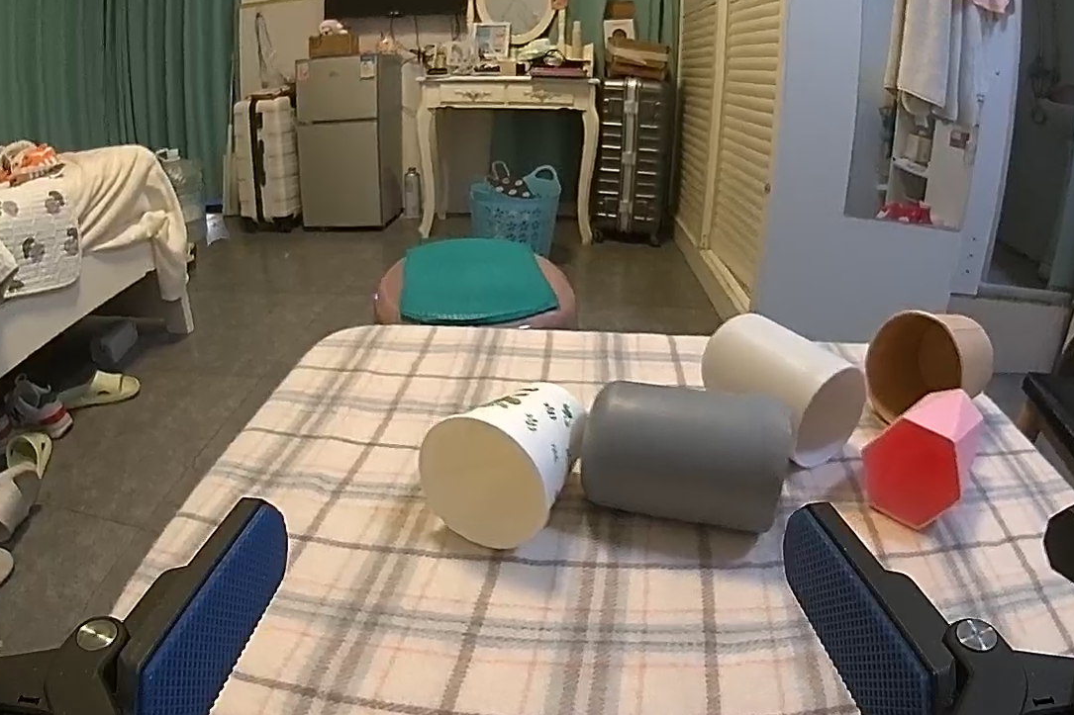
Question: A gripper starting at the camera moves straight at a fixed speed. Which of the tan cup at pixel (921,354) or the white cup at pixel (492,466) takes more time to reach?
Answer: the tan cup

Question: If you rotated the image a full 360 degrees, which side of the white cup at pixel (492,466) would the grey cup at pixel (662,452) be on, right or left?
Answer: right

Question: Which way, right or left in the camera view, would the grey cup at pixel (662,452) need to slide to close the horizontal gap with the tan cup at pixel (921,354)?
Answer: right

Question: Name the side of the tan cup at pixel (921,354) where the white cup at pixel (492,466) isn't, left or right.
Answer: right

